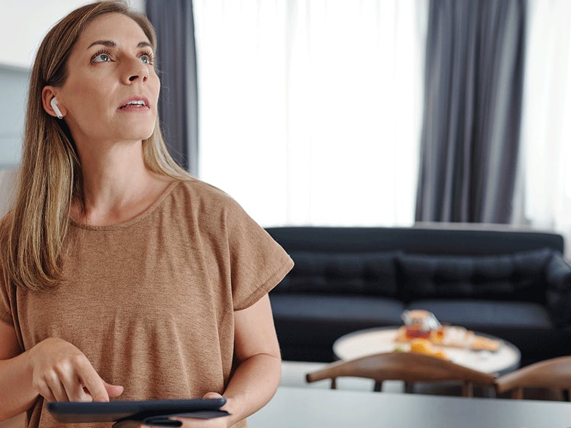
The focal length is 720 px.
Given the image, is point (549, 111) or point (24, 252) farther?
point (549, 111)

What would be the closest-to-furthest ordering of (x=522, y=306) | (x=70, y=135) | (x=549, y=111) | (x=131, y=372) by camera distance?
(x=131, y=372) → (x=70, y=135) → (x=522, y=306) → (x=549, y=111)

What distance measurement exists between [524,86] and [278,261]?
482 centimetres

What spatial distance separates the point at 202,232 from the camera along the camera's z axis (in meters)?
1.17

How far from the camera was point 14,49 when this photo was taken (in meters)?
4.06

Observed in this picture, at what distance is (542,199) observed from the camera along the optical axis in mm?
5534

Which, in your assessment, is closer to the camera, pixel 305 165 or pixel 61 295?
pixel 61 295

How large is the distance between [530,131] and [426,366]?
3.94 metres

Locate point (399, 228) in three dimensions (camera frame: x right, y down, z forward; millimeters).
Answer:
(792, 101, 5061)

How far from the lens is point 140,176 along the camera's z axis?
1.25 metres

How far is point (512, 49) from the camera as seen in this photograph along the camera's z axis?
5573 mm

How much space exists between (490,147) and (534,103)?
46 centimetres

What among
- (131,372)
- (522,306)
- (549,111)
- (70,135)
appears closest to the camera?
(131,372)

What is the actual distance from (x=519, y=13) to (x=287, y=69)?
1862 mm

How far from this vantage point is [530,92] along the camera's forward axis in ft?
18.2

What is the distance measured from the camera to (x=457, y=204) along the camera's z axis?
5.91 meters

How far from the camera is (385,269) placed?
191 inches

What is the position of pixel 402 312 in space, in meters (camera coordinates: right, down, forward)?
(0.72, 0.61, 4.51)

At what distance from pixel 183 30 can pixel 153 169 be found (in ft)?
16.7

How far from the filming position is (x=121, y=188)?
4.02 ft

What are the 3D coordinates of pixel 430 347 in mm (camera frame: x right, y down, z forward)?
(734, 679, 3720)

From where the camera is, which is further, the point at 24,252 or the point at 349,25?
the point at 349,25

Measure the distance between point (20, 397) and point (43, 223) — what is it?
0.28 meters
